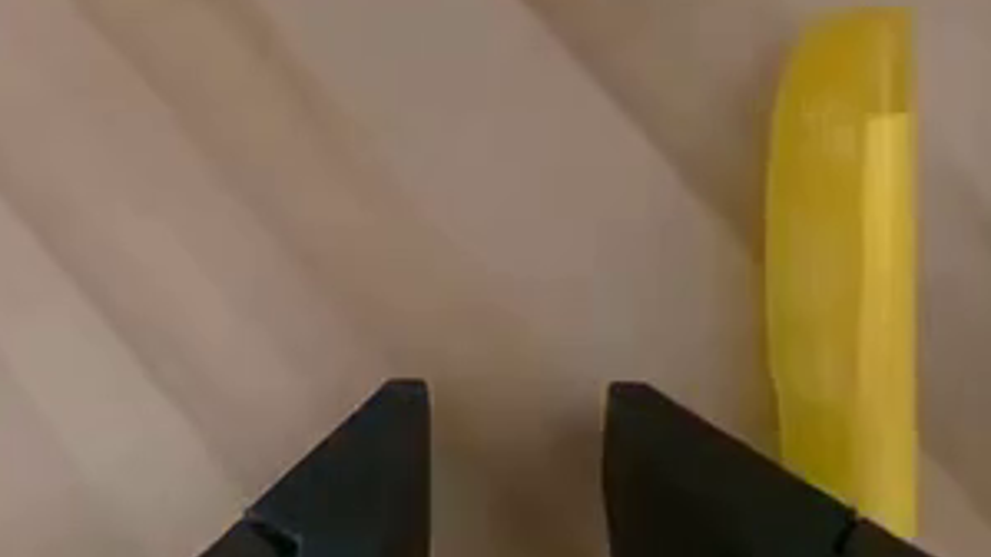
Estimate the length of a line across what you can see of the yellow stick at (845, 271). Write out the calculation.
True span ≈ 1.5 cm
Endpoints: (760, 271), (916, 271)
Apparent span = 916 - 760 = 156 px
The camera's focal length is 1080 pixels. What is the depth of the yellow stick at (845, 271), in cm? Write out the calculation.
Distance = focal length · true span / apparent span = 1080 · 1.5 / 156 = 10.4 cm
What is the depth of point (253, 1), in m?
0.120
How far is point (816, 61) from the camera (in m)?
0.111
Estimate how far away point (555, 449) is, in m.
0.111
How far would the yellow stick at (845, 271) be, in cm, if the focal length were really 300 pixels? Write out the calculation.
Distance = focal length · true span / apparent span = 300 · 1.5 / 156 = 2.9 cm
